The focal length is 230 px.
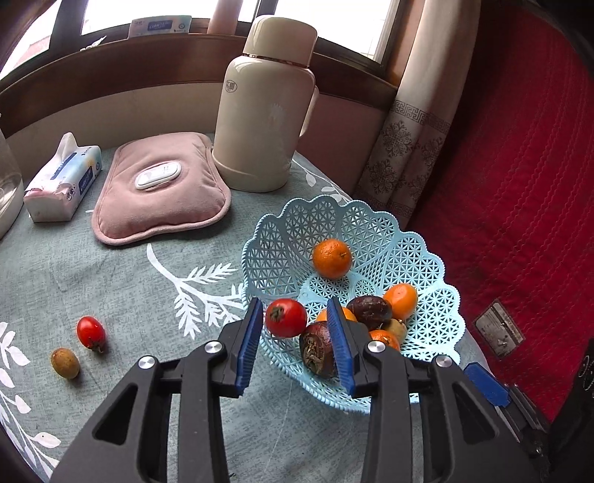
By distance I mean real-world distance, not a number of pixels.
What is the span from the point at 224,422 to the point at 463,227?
3.312ft

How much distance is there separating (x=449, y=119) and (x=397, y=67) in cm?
28.1

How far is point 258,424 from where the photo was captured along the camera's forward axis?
126 millimetres

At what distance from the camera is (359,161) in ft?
2.82

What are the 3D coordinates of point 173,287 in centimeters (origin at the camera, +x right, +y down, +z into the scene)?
(-10.7, 3.7, 18.0)

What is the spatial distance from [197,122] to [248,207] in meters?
0.31

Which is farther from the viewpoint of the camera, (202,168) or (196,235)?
(202,168)

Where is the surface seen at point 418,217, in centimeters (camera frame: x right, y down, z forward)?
(56.6, -12.7, 92.8)

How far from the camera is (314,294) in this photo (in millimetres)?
217

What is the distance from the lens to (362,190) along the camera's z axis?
0.91 m

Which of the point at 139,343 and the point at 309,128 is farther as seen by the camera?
the point at 309,128

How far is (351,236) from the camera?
25.9 centimetres

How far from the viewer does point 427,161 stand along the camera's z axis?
2.418ft

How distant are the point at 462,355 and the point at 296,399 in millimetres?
205

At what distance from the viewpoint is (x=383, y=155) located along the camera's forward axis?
30.38 inches

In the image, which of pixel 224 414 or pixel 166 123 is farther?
pixel 166 123

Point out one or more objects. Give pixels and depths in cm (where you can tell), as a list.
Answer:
- tissue pack (62, 183)
- red quilted cover (520, 185)
- basket (371, 229): 25.9 cm
- tabletop (130, 290): 16.5 cm
- tomato (286, 317)
- flask (259, 107): 23.5 cm

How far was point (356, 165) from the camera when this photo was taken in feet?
2.83
